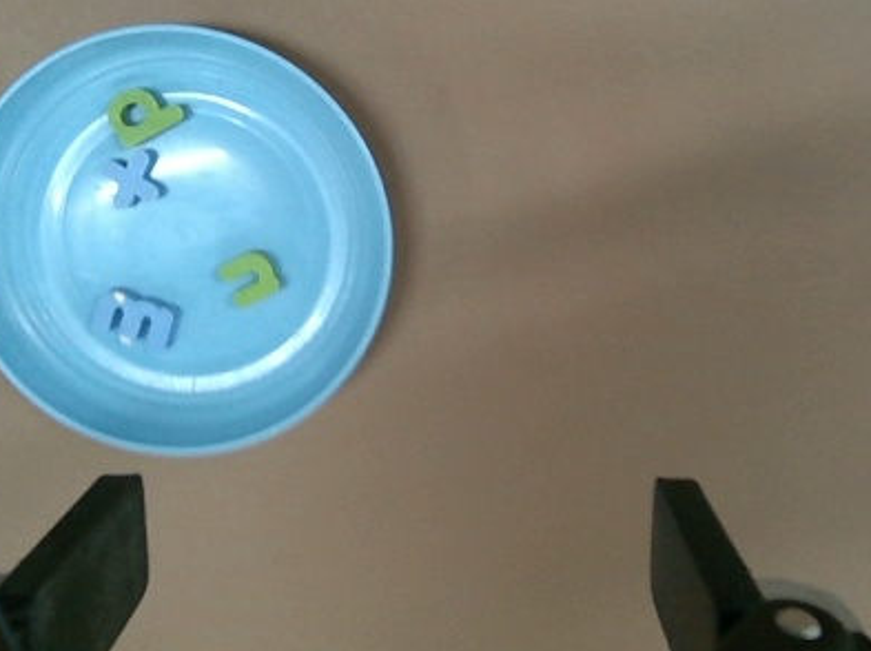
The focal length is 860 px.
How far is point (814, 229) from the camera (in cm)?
43.1
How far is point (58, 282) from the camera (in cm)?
41.1
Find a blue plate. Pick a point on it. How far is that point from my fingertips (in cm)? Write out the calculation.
Where the fingertips would meet: at (398, 526), depth ≈ 16.4 cm
Blue plate: at (171, 215), depth ≈ 41.1 cm
Forward = object depth - fingertip depth = 41.1 - 16.4 = 24.7 cm
Right of the fingertips ≈ -12.4 cm
Down from the fingertips ≈ -5.6 cm
Distance = √(forward² + right² + down²) = √(24.7² + (-12.4)² + (-5.6)²) = 28.2 cm
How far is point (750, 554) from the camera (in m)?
0.456
